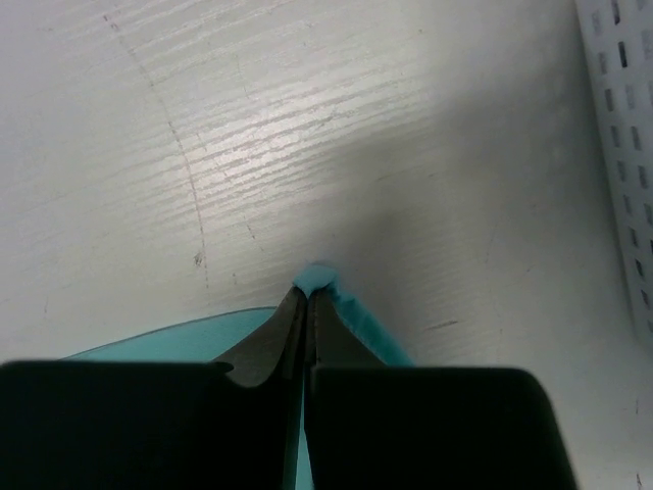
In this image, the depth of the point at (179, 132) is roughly 14 centimeters.
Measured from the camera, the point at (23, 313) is 16 centimeters away.
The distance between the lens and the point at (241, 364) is 8 centimeters.
